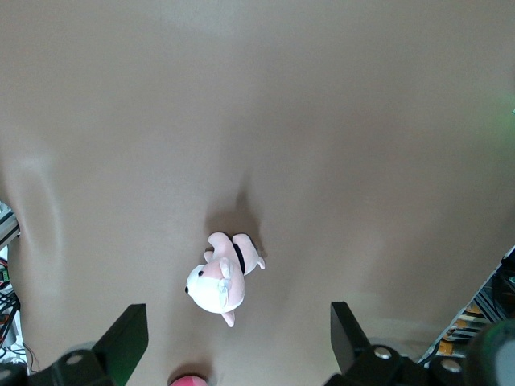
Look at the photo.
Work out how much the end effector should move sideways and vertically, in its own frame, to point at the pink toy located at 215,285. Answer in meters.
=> 0.067 metres to the left and 0.156 metres down
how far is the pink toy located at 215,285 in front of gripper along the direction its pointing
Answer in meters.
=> 0.400 metres
